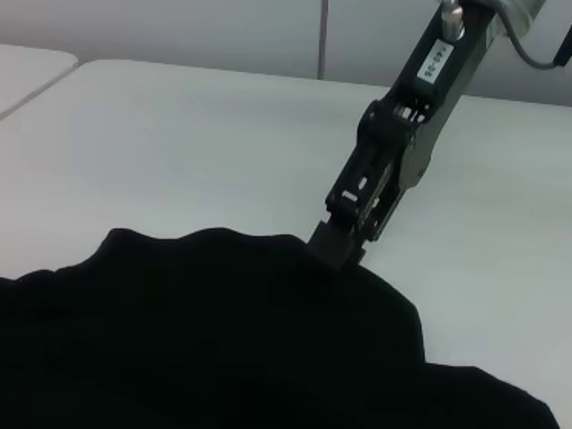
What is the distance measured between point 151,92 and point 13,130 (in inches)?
4.76

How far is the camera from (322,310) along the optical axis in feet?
1.455

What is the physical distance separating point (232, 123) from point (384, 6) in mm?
186

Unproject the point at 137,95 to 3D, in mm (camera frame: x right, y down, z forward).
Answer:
(-117, -94, 733)

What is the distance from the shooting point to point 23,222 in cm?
53.6

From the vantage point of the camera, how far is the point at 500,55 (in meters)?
0.770

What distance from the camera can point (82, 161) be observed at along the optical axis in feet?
2.015

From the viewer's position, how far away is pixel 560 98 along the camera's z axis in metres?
0.773

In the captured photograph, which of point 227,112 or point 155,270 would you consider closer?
point 155,270

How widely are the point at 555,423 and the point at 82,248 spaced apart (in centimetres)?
26.4

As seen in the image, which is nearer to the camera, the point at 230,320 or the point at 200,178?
the point at 230,320

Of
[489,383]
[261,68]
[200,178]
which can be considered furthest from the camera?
[261,68]

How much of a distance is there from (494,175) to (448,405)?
0.269m

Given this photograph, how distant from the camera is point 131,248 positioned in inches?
19.67

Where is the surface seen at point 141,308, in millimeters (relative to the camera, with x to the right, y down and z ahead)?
(-68, 45, 448)

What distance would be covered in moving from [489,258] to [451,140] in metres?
0.173

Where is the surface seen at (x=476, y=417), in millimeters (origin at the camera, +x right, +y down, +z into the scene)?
(74, 79, 370)

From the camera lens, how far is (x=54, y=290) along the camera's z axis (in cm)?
46.5

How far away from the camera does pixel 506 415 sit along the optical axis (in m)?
0.369

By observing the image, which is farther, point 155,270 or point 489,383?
point 155,270

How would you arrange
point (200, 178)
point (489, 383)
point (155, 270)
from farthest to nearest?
point (200, 178) > point (155, 270) > point (489, 383)

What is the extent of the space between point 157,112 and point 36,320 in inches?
11.41

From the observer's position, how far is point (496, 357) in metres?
0.432
